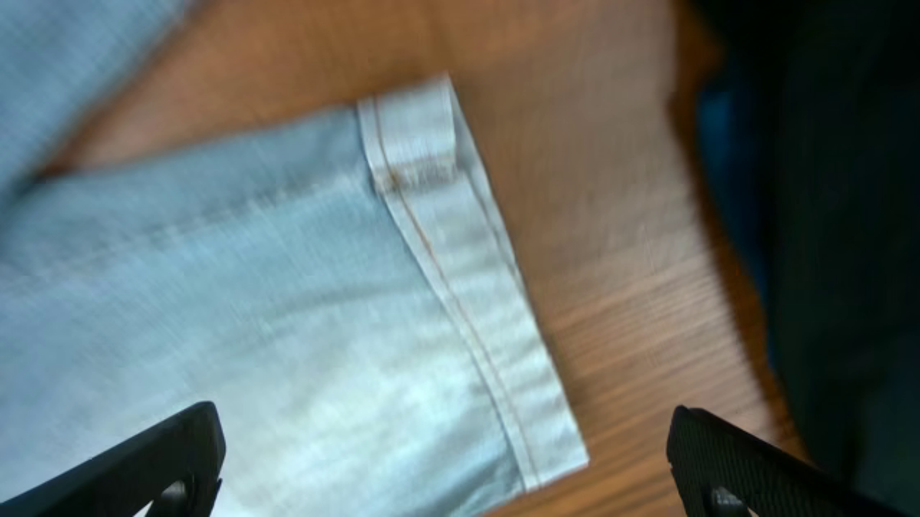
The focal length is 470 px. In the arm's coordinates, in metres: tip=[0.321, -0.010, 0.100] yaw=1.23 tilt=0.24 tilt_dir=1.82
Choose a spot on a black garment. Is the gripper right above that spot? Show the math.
Black garment: pixel (825, 50)
Going straight down, the gripper lands at: (405, 263)
Gap right in the image ~ 0.151 m
Gap up in the image ~ 0.083 m
Image right, in the arm's axes = (cos(yaw), sin(yaw)) = (cos(1.23), sin(1.23)) = (0.334, 0.942)
Image up, in the arm's axes = (-sin(yaw), cos(yaw)) = (-0.942, 0.334)
Move = gap right * image right + gap up * image up = 0.151 * (0.334, 0.942) + 0.083 * (-0.942, 0.334) = (-0.028, 0.170) m
Target = tip + move = (0.321, -0.010) + (-0.028, 0.170) = (0.293, 0.160) m
Length of the move = sqrt((-0.028)**2 + 0.170**2) = 0.172 m
Lined up (within 0.02 m)? 0.172 >= 0.02, so no
